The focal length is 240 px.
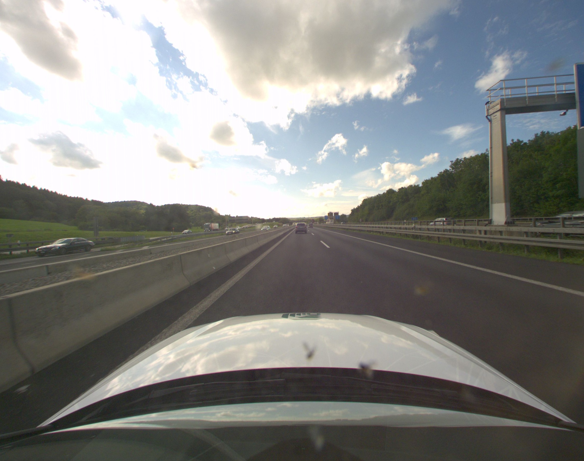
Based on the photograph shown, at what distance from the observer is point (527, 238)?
9.78 metres

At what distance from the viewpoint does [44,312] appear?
9.45 ft

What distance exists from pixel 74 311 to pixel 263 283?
3.67 meters

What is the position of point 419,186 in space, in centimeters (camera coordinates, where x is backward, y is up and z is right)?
(-7556, 1414, 4143)

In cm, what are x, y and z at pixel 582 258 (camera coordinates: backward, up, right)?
(-787, -95, 986)

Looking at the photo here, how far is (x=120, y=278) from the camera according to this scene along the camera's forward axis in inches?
161

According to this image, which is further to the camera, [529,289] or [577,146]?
[577,146]

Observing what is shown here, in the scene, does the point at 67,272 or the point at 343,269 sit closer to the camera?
the point at 67,272

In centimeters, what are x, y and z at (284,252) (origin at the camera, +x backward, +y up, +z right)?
(-1297, -117, -39)

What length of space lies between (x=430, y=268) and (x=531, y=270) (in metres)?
2.72

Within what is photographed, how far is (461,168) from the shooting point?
52.4m

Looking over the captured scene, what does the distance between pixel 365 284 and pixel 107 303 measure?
5.09 m

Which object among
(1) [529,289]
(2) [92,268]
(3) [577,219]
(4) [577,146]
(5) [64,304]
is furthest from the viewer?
(3) [577,219]

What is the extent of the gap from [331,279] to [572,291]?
500 cm

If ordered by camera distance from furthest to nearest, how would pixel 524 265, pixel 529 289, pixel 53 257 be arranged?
pixel 53 257, pixel 524 265, pixel 529 289

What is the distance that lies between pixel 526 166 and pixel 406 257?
35839 mm

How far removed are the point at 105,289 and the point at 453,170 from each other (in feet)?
200

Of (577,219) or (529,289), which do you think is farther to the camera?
(577,219)

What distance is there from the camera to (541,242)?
922cm

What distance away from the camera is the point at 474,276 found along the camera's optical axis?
638cm

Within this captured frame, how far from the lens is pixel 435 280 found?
6099mm

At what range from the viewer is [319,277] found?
6761mm

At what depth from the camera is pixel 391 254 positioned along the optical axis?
1126 cm
